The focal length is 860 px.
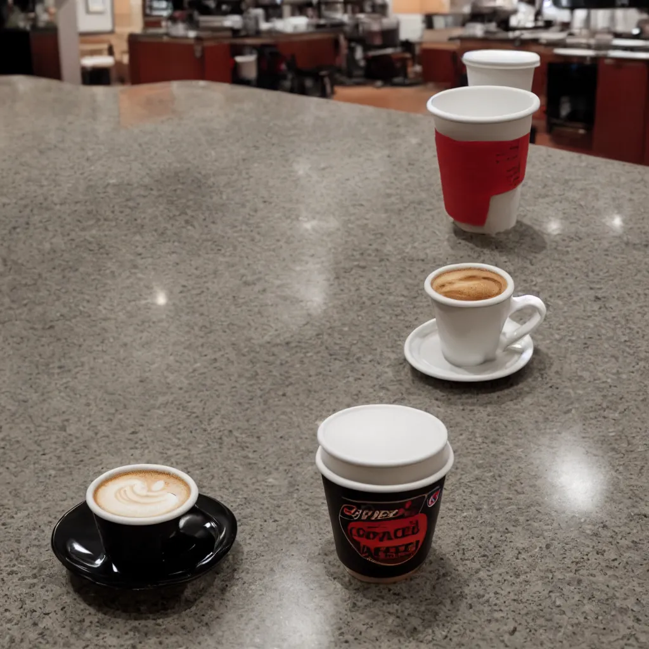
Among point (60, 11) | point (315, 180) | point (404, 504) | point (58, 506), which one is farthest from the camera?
point (60, 11)

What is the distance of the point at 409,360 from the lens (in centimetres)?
108

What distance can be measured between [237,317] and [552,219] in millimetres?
613

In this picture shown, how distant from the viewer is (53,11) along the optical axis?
13.1ft

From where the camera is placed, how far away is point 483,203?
1.38m

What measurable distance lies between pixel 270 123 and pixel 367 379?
3.93ft

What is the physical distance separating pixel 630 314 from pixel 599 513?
0.47 m

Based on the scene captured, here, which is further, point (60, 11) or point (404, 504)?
point (60, 11)

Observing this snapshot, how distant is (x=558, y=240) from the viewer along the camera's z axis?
142 cm

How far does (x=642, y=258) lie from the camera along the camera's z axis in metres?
1.35

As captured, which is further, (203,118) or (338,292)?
(203,118)

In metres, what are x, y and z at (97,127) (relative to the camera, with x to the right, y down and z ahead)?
(-0.55, -0.48, 2.08)

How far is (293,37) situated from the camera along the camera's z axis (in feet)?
21.2

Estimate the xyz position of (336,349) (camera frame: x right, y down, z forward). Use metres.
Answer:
(0.02, 0.03, 1.14)

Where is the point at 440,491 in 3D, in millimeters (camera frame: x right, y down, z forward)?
(92, 133, 684)

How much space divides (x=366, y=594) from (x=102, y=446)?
380 mm

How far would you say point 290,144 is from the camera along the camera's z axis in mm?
1954

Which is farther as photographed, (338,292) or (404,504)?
(338,292)

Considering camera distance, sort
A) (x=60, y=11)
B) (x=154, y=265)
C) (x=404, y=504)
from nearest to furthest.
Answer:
(x=404, y=504) → (x=154, y=265) → (x=60, y=11)

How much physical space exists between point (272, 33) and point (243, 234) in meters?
5.21

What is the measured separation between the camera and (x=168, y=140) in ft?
6.48

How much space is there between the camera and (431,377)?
1.06 metres

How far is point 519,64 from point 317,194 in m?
0.45
